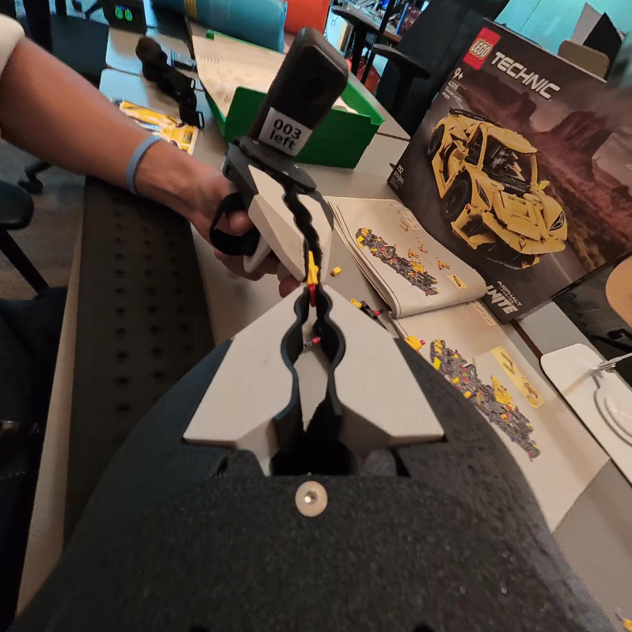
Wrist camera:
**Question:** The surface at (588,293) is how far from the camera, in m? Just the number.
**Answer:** 2.196

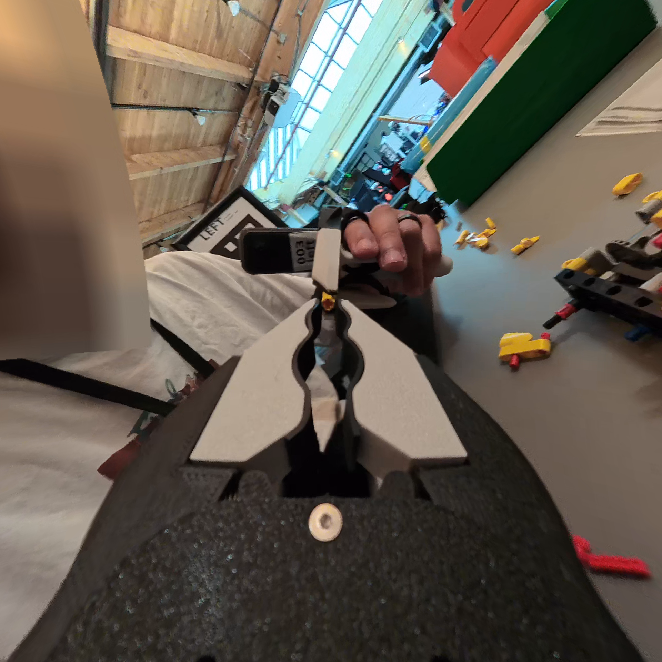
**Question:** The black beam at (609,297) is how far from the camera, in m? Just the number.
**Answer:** 0.134

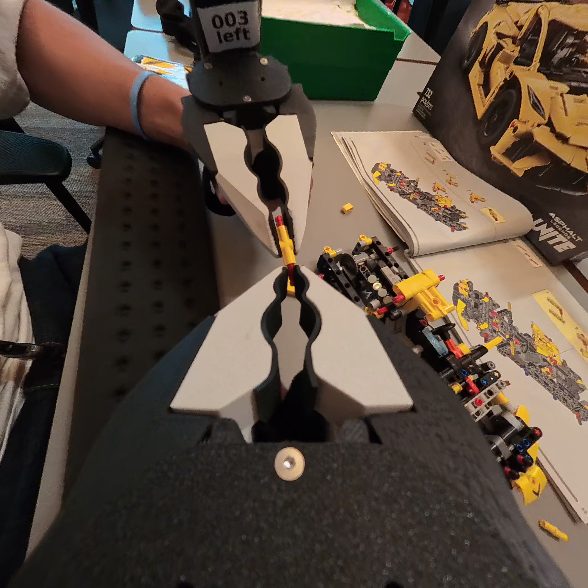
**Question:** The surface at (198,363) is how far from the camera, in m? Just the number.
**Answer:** 0.076

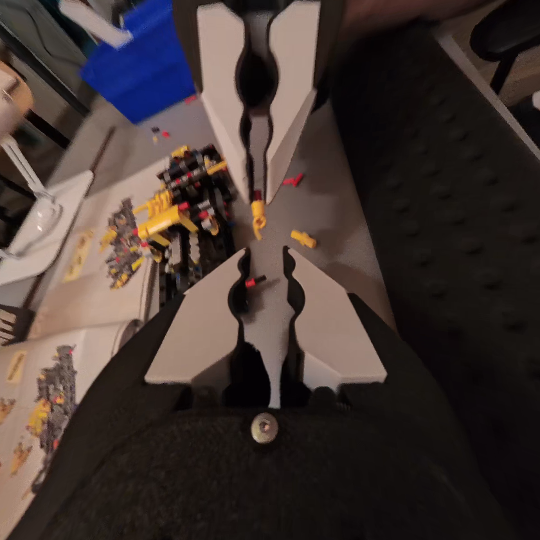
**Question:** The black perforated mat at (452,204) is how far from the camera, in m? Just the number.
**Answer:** 0.146

